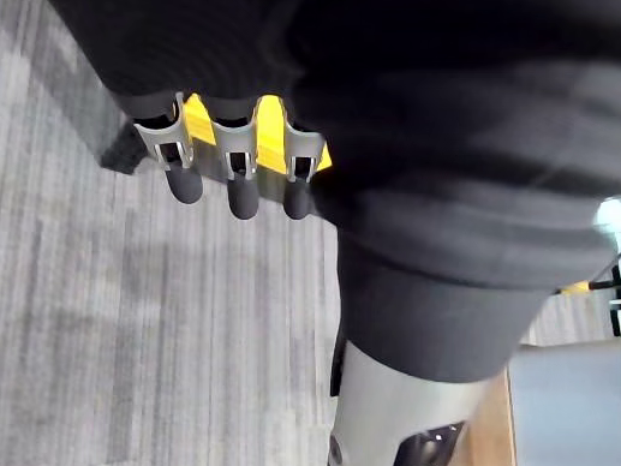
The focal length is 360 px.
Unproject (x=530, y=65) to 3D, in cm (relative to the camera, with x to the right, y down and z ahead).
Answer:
(2.7, -2.0, 4.6)

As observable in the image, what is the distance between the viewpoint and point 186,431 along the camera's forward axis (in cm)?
55.1

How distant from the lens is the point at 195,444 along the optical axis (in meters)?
0.554

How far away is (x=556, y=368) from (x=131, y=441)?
1.003 metres

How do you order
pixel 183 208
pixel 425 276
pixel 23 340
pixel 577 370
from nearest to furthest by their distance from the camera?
pixel 425 276 → pixel 23 340 → pixel 183 208 → pixel 577 370

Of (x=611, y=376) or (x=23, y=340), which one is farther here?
(x=611, y=376)

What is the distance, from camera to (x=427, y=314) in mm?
66

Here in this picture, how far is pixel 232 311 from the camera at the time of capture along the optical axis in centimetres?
64.6

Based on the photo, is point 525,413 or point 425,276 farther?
point 525,413

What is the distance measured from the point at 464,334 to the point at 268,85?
0.065 m

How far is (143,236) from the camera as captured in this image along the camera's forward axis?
1.899 feet

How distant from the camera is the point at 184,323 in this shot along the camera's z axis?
0.586 m

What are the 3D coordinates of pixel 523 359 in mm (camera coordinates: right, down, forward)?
(604, 362, 1000)

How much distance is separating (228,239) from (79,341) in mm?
283

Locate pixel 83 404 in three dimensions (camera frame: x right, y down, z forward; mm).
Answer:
(-308, 232, 478)

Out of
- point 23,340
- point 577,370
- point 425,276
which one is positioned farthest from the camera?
point 577,370

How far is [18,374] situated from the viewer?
0.444 metres

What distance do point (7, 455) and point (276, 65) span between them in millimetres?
585

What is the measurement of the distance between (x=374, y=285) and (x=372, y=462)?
5.3 centimetres

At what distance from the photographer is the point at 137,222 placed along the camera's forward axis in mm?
579

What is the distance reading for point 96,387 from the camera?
0.492 meters

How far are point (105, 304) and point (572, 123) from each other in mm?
588

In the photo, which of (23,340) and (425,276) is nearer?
(425,276)
